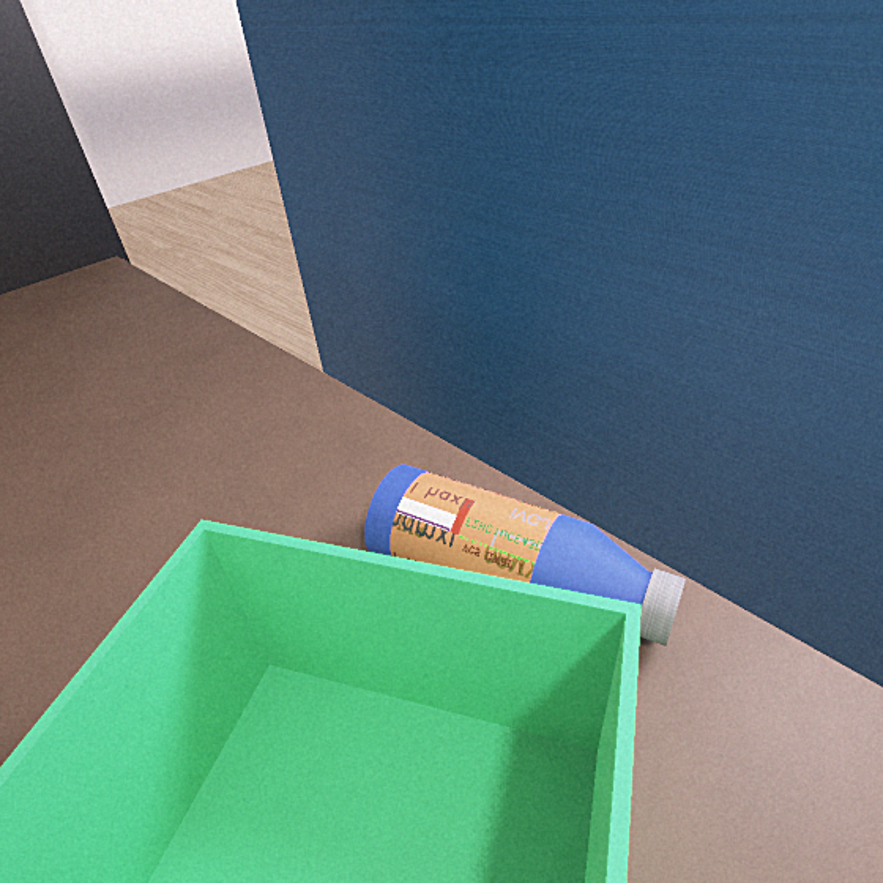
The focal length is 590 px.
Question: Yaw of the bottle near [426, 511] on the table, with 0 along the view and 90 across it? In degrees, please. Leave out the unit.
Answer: 58

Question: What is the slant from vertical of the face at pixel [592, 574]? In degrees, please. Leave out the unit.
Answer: 53

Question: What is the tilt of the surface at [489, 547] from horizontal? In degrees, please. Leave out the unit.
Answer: 40

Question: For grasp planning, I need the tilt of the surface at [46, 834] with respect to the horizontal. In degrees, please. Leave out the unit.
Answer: 90

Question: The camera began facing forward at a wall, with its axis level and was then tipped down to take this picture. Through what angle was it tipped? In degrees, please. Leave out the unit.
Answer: 39

